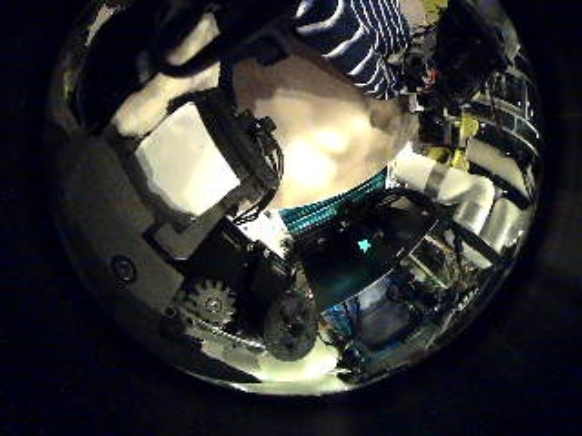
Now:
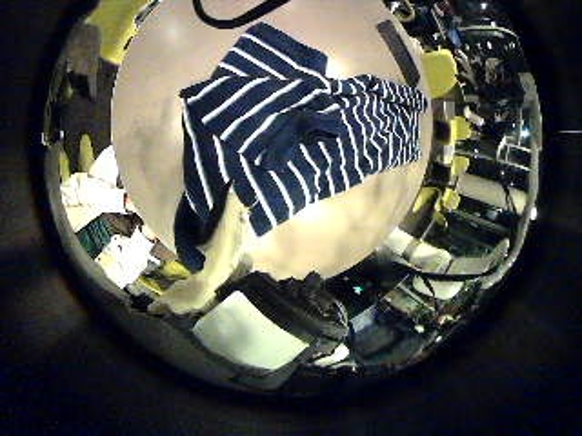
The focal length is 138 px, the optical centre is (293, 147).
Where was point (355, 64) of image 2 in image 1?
out of view
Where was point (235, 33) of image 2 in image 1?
out of view
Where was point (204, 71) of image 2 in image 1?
out of view
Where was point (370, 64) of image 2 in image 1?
out of view
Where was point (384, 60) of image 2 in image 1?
out of view
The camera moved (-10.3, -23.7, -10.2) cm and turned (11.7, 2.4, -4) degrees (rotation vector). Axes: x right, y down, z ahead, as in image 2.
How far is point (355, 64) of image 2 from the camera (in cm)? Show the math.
In image 1: out of view, so can't triangulate
Estimated depth ≈ 23.4 cm
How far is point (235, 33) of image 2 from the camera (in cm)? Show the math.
In image 1: out of view, so can't triangulate
Estimated depth ≈ 15.8 cm
